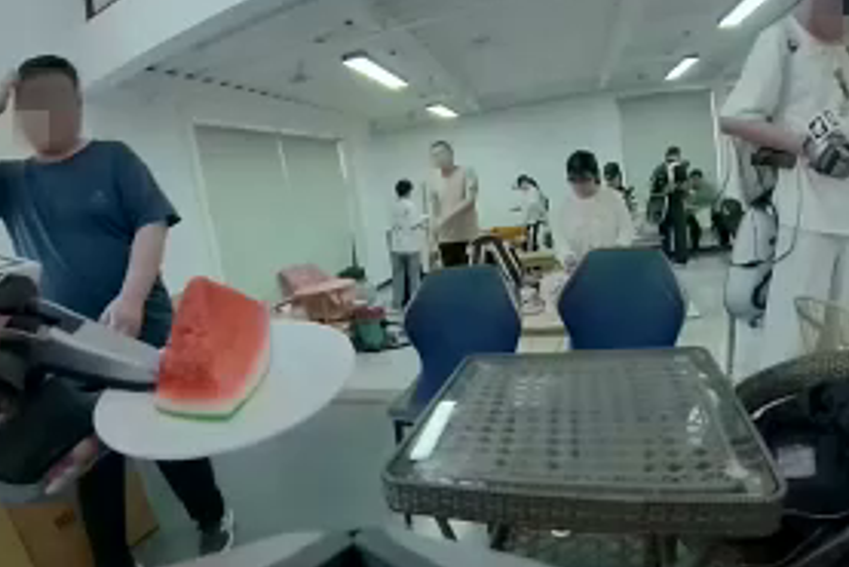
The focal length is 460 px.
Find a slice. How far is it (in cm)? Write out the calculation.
Position in the image: (216, 366)
Opposite edges: (199, 415), (235, 291)
Size in the image = √((235 - 199)² + (415 - 291)²) = 129 px
True size ≈ 7.7 cm
Depth = focal length × true size / size in the image = 460 × 7.7 / 129 = 27.5 cm
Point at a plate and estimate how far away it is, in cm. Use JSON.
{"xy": [311, 372], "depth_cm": 26.6}
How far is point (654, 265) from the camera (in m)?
1.48
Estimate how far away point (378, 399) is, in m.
3.15
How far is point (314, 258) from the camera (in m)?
6.08
